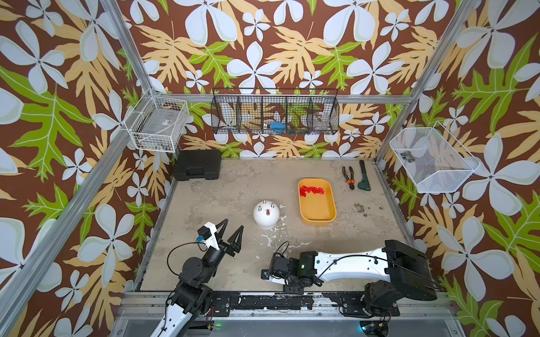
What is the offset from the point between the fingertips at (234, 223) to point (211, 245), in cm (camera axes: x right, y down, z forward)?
-6.2, 5.4, -7.4
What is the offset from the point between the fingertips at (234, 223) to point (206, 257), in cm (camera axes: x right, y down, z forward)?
-7.8, 9.2, -7.4
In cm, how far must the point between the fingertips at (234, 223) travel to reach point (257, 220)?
18.7
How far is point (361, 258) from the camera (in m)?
0.485
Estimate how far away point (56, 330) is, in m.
0.519
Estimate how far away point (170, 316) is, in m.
0.570
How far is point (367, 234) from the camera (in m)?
0.938
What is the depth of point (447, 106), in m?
0.781
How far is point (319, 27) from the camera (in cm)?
74.6
